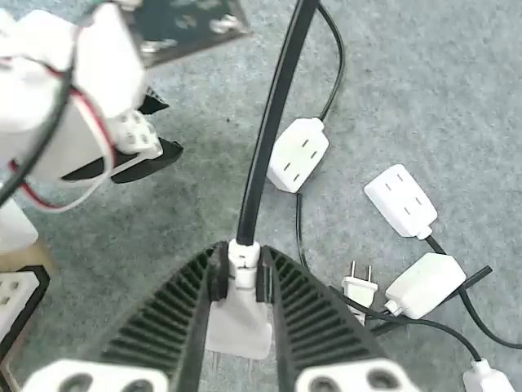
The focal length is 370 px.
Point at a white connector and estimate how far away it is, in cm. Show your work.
Pixel: (299, 149)
Endpoints: (274, 183), (320, 121)
Apparent size = √((320 − 274)² + (183 − 121)²) = 77 px
True size ≈ 5.7 cm
Depth = focal length × true size / apparent size = 370 × 5.7 / 77 = 27.4 cm
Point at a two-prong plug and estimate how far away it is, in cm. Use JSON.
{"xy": [360, 290], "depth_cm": 25.5}
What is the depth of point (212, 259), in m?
0.115
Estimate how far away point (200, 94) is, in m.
0.277
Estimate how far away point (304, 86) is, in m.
0.292
